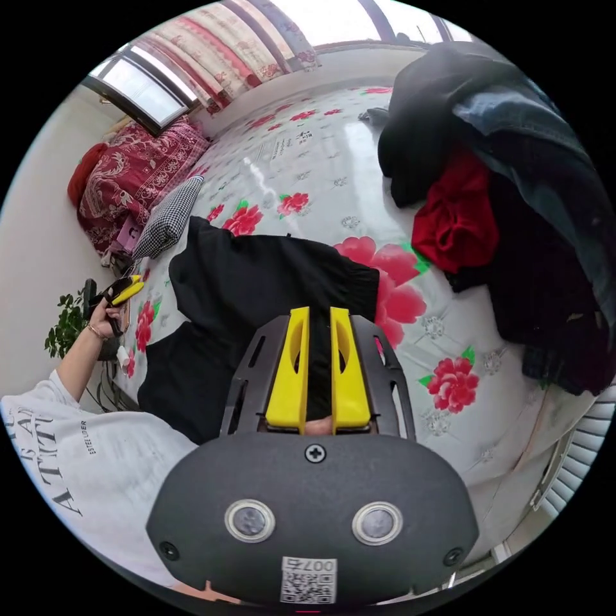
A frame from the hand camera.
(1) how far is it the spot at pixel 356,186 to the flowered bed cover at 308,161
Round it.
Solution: 23 centimeters
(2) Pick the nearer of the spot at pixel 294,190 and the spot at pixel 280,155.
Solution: the spot at pixel 294,190
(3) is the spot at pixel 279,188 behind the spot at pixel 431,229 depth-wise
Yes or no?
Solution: yes
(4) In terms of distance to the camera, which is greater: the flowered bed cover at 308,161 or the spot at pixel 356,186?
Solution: the flowered bed cover at 308,161
